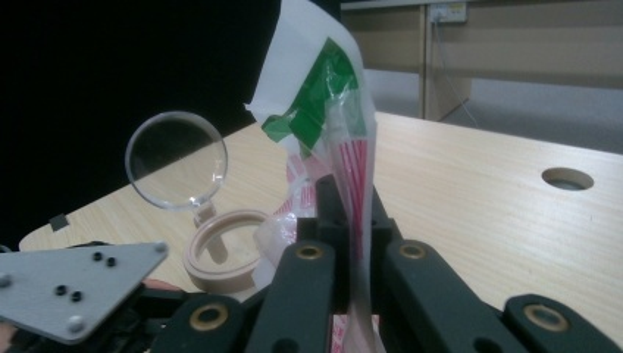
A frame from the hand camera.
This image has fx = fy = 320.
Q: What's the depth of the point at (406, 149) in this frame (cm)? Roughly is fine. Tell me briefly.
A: The point at (406, 149) sits 49 centimeters from the camera.
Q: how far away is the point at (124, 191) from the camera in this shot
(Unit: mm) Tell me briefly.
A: From where the picture was taken, the point at (124, 191) is about 539 millimeters away.
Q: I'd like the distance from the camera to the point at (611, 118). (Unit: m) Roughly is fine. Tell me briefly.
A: Measured from the camera, the point at (611, 118) is 1.52 meters away.
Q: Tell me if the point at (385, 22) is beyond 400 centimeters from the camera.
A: No
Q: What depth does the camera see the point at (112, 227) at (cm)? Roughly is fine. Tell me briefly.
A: The camera sees the point at (112, 227) at a depth of 46 centimeters.
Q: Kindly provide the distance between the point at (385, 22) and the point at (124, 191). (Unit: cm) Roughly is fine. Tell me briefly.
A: Straight-line distance, the point at (385, 22) to the point at (124, 191): 155 centimeters.
